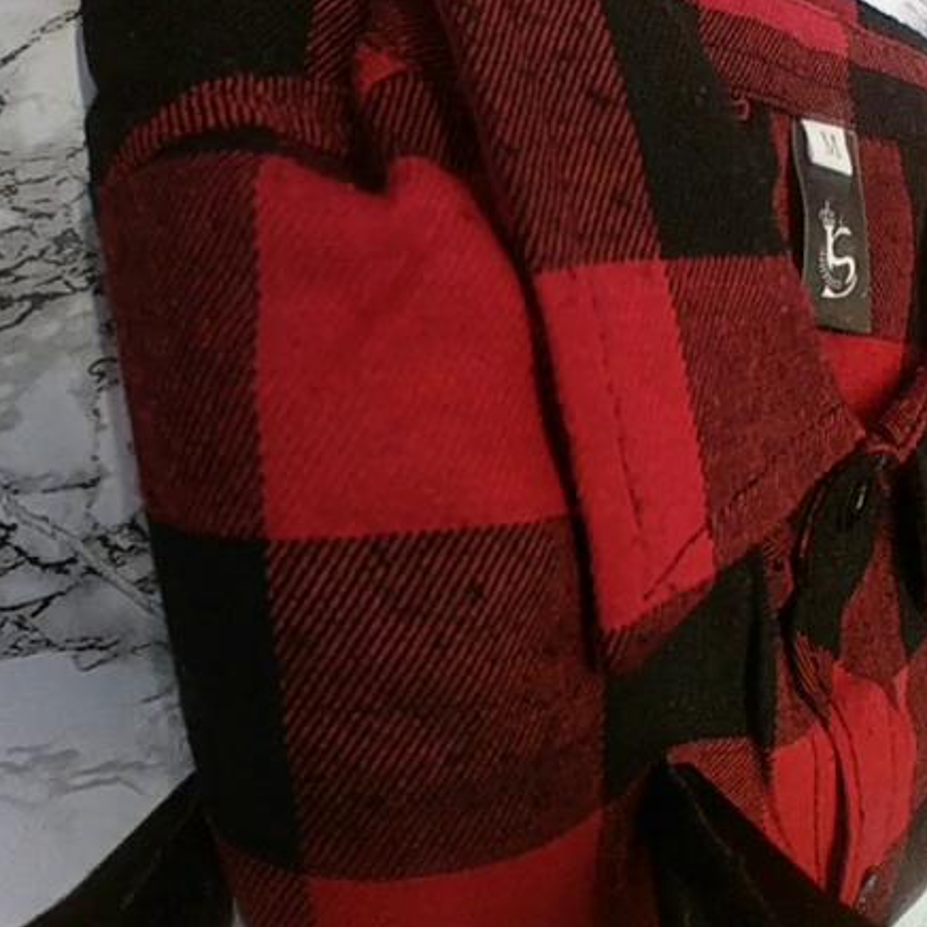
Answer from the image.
Input: lateral offset of the plaid cloth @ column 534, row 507 from the gripper fingers? [centimetres]
Output: 0.9 to the right
Input: Quick one: depth of the plaid cloth? [centimetres]
Output: 7.4
